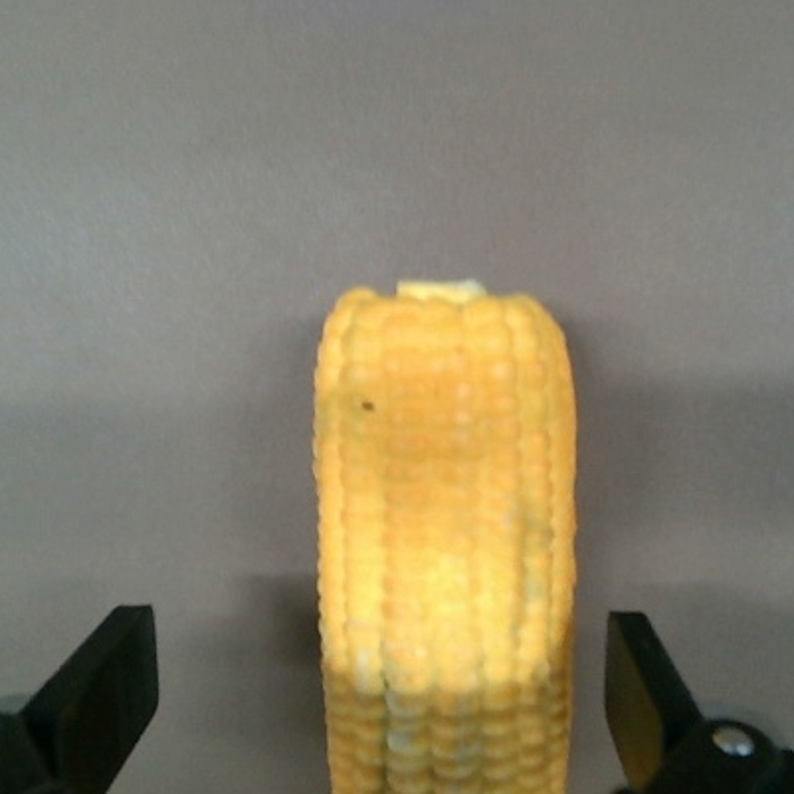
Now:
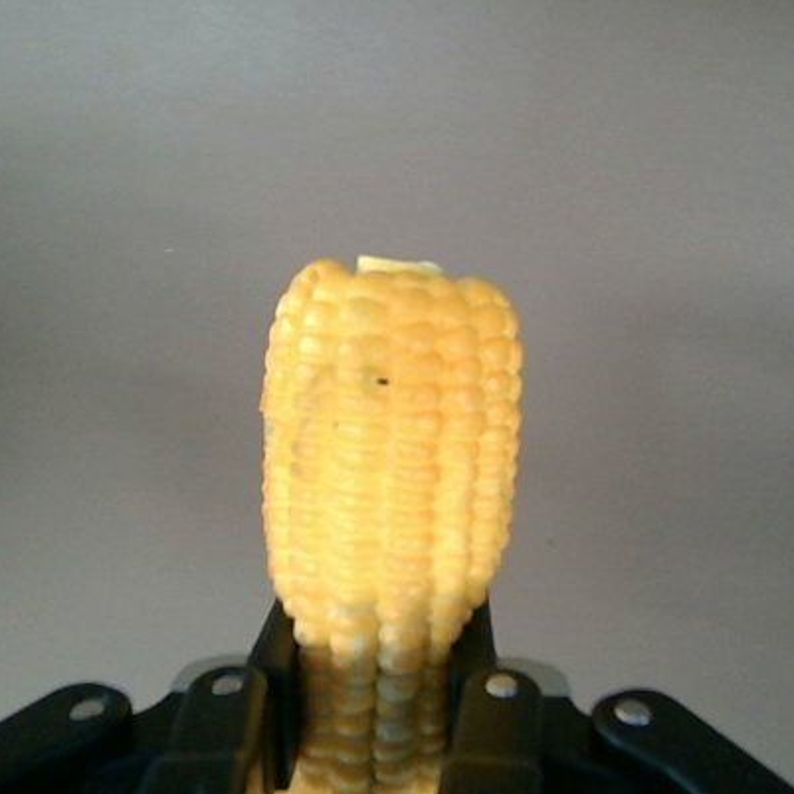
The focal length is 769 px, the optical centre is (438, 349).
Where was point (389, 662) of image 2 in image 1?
moved
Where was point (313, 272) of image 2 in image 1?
moved
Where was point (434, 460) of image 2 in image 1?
moved
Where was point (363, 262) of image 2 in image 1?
moved
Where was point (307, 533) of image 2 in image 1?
moved
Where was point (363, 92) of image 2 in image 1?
out of view
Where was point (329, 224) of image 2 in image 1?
out of view
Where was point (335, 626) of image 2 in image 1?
moved
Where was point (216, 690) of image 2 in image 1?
on the gripper
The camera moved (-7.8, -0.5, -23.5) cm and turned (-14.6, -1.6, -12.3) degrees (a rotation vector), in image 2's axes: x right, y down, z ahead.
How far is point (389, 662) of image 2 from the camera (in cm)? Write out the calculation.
Match in image 1: it moved, so can't triangulate
Depth by eye ≈ 12.6 cm
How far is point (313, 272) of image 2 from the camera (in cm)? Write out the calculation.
Match in image 1: it moved, so can't triangulate
Depth by eye ≈ 13.0 cm
